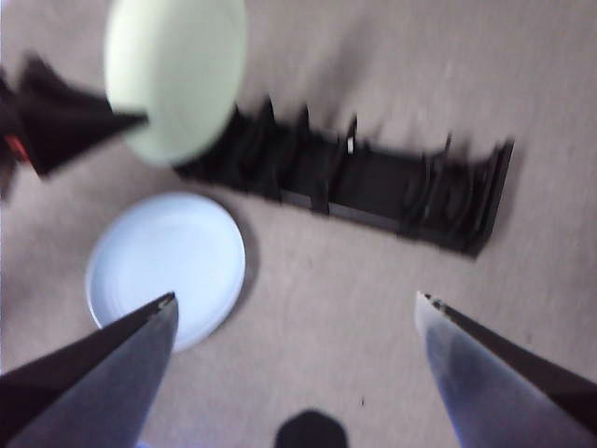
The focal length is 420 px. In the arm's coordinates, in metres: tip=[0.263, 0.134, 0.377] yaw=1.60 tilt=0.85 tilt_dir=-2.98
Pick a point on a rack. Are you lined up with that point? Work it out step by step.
Rack: pixel (364, 187)
Spot straight below the gripper: (349, 397)
Offset right in the image ≈ 0.027 m
Offset up in the image ≈ 0.244 m
Image right, in the arm's axes = (cos(yaw), sin(yaw)) = (cos(1.60), sin(1.60)) = (-0.029, 1.000)
Image up, in the arm's axes = (-sin(yaw), cos(yaw)) = (-1.000, -0.029)
Move = offset right · image right + offset up · image up = 0.027 · (-0.029, 1.000) + 0.244 · (-1.000, -0.029) = (-0.245, 0.020) m
Target = tip + move = (0.263, 0.134) + (-0.245, 0.020) = (0.018, 0.154) m
Length of the move = √((-0.245)² + 0.020²) = 0.246 m
Lined up (within 0.02 m)? 0.246 ≥ 0.02, so no
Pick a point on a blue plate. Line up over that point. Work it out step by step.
Blue plate: pixel (169, 266)
Spot straight below the gripper: (349, 397)
Offset right in the image ≈ -0.224 m
Offset up in the image ≈ 0.153 m
Image right, in the arm's axes = (cos(yaw), sin(yaw)) = (cos(1.60), sin(1.60)) = (-0.029, 1.000)
Image up, in the arm's axes = (-sin(yaw), cos(yaw)) = (-1.000, -0.029)
Move = offset right · image right + offset up · image up = -0.224 · (-0.029, 1.000) + 0.153 · (-1.000, -0.029) = (-0.147, -0.228) m
Target = tip + move = (0.263, 0.134) + (-0.147, -0.228) = (0.116, -0.094) m
Length of the move = √((-0.147)² + (-0.228)²) = 0.271 m
Already lined up (within 0.02 m)? 0.271 ≥ 0.02, so no
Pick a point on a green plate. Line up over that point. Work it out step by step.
Green plate: pixel (178, 76)
Spot straight below the gripper: (349, 397)
Offset right in the image ≈ -0.146 m
Offset up in the image ≈ 0.268 m
Image right, in the arm's axes = (cos(yaw), sin(yaw)) = (cos(1.60), sin(1.60)) = (-0.029, 1.000)
Image up, in the arm's axes = (-sin(yaw), cos(yaw)) = (-1.000, -0.029)
Move = offset right · image right + offset up · image up = -0.146 · (-0.029, 1.000) + 0.268 · (-1.000, -0.029) = (-0.264, -0.154) m
Target = tip + move = (0.263, 0.134) + (-0.264, -0.154) = (-0.001, -0.020) m
Length of the move = √((-0.264)² + (-0.154)²) = 0.306 m
Already lined up (within 0.02 m)? 0.306 ≥ 0.02, so no
